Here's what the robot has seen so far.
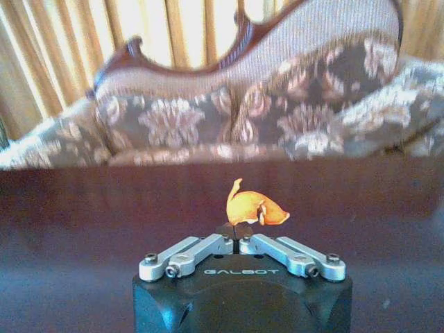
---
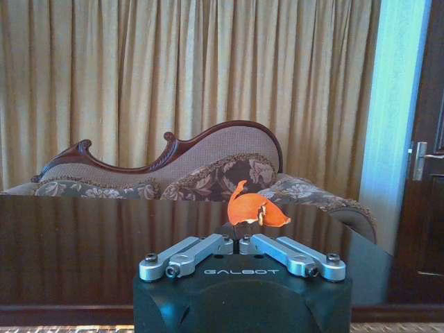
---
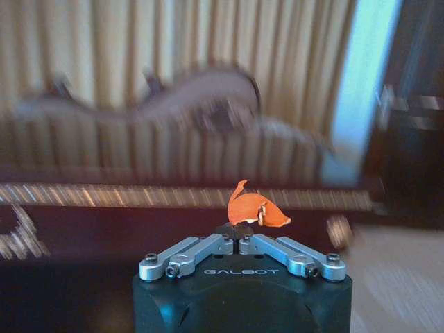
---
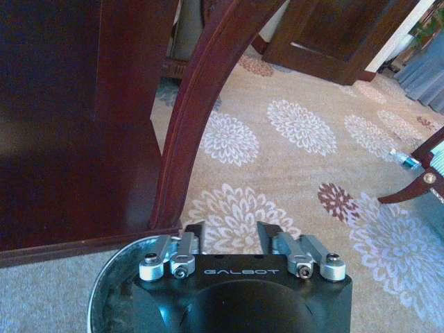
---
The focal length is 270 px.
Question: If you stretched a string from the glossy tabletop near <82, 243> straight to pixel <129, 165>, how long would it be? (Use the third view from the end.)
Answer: Roughly 204.7 centimetres in a straight line.

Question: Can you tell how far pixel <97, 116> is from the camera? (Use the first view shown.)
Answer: Close to 133.3 centimetres.

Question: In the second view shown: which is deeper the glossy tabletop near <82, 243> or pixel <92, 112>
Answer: Pixel <92, 112>, it's more distant.

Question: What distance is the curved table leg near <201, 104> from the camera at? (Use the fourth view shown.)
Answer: Estimated at 50.3 centimetres.

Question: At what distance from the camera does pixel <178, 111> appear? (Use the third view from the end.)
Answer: I'd estimate 234.7 centimetres.

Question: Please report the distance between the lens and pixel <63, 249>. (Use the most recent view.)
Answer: Approximately 61.0 centimetres.

